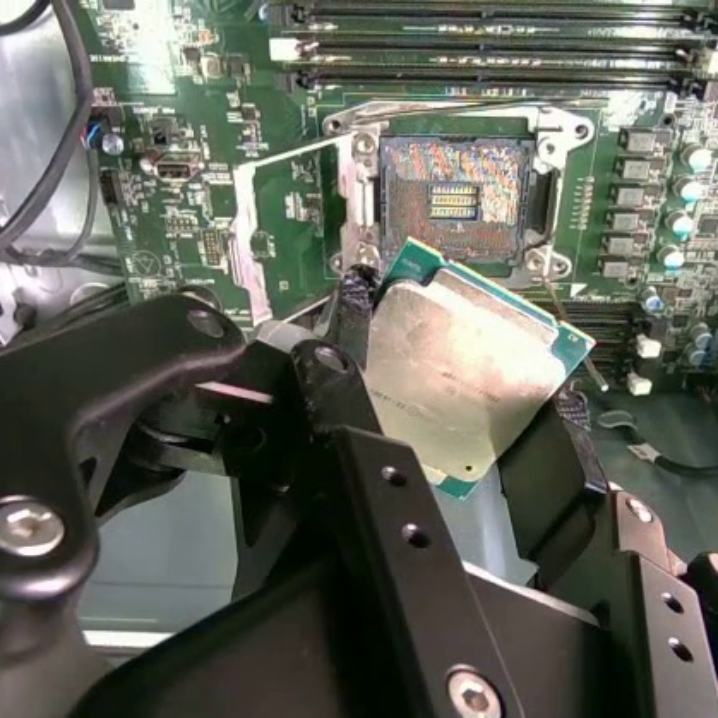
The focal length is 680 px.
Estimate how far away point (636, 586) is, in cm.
9.3
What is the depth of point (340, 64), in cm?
24.3
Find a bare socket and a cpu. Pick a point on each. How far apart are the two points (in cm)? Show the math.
Bare socket: pixel (453, 199), depth ≈ 27.2 cm
Cpu: pixel (466, 367), depth ≈ 13.9 cm
Offset across the image ≈ 7.6 cm
Depth offset = 27.2 - 13.9 = 13.3 cm
Distance = √(offset across the image² + depth offset²) = √(7.6² + 13.3²) = 15.3 cm
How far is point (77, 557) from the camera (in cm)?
6.4
